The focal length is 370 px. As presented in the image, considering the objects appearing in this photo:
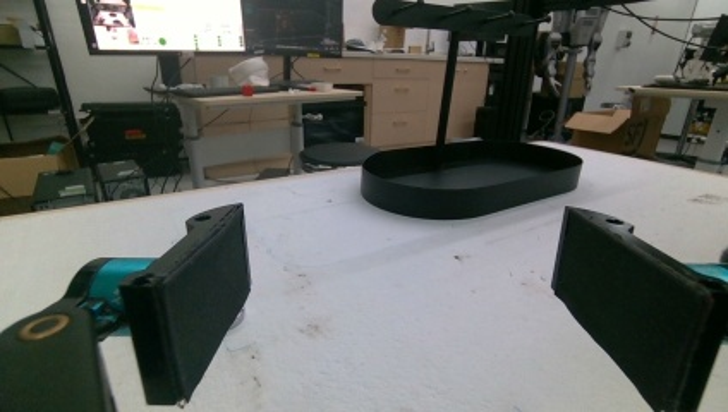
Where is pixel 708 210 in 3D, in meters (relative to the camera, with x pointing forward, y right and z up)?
(0.382, 0.355, -0.004)

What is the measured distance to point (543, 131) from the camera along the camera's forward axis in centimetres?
348.1

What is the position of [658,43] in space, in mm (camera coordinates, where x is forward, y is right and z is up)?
(3364, 2675, 1478)

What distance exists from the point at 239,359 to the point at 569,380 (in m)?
0.153

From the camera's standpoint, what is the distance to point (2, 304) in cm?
21.1

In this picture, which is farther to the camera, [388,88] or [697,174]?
[388,88]

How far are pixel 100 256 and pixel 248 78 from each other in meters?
1.615

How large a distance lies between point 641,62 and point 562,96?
114.1cm

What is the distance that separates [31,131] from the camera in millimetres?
2281

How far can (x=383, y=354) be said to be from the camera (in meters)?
0.182

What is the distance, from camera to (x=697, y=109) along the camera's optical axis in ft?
11.041

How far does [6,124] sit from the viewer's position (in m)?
2.206

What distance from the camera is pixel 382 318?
209 mm

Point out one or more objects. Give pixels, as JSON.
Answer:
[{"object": "tray", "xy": [473, 182]}]

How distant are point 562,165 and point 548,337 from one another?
360mm

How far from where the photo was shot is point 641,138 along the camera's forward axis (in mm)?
2188

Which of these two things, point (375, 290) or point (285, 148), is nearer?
point (375, 290)

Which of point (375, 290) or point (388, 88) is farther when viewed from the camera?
point (388, 88)
